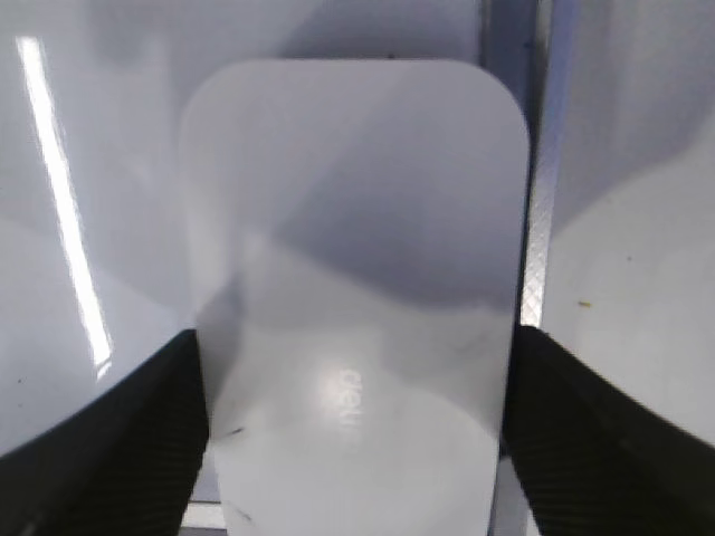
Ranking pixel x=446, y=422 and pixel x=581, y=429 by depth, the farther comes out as pixel x=446, y=422.
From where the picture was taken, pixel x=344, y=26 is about 0.113 metres away.
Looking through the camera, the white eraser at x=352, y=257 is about 0.100 metres away.
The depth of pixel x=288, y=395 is 0.111 metres.
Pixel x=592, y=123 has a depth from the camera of 0.129 metres.
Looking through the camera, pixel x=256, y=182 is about 0.098 metres away.
